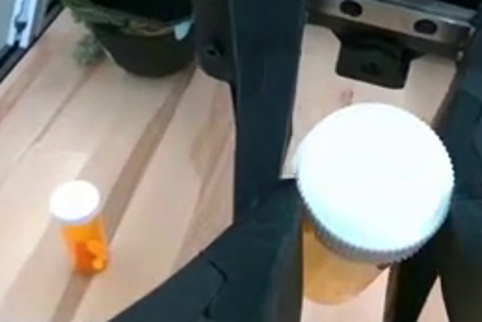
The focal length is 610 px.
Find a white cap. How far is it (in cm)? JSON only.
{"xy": [371, 155], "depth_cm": 10.1}
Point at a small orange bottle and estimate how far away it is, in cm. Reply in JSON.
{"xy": [73, 203], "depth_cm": 33.0}
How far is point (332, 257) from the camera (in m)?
0.107
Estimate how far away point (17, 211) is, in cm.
39.3
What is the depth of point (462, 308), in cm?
8.9
